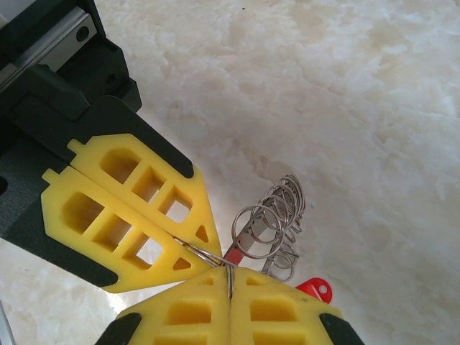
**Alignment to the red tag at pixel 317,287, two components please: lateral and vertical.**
It needs 0.066 m right and 0.099 m down.

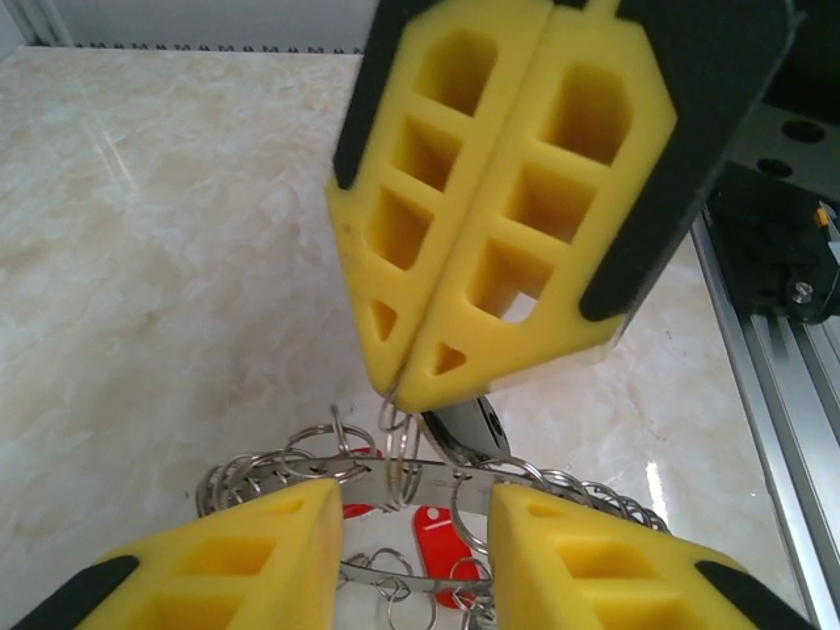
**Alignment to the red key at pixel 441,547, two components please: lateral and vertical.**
It needs 0.013 m right and 0.128 m down.

